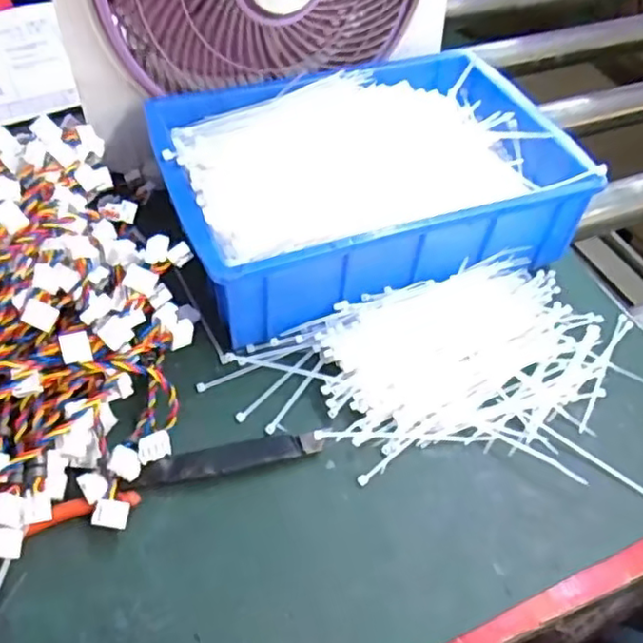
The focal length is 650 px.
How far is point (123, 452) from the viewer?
1.207 feet

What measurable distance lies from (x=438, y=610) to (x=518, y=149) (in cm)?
36.0

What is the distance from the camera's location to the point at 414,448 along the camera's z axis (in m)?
0.414

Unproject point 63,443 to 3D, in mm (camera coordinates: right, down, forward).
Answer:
(-141, 67, 353)

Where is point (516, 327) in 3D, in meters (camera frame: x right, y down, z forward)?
(0.141, 0.004, 0.469)

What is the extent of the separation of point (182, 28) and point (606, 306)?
1.249 feet

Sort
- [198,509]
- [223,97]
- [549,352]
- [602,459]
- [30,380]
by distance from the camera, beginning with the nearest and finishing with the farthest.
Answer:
1. [30,380]
2. [198,509]
3. [602,459]
4. [549,352]
5. [223,97]

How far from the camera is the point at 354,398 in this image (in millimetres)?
423

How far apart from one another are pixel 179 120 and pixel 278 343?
0.640 ft

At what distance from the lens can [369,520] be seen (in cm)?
38.5

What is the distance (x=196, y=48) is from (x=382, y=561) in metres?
0.386

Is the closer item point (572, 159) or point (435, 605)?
point (435, 605)

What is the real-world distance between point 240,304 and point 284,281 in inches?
1.34

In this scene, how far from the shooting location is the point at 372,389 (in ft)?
1.398

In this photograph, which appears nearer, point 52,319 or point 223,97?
point 52,319

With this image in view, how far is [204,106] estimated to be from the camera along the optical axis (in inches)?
20.22

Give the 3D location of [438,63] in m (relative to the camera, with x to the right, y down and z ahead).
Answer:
(0.102, -0.224, 0.562)

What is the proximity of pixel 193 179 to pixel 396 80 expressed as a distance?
217 mm

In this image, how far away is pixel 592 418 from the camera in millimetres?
433

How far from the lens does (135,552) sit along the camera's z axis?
1.180 feet

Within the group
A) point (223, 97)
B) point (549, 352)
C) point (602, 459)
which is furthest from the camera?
point (223, 97)

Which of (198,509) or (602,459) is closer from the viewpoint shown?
(198,509)

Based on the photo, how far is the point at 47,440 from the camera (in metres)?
0.343
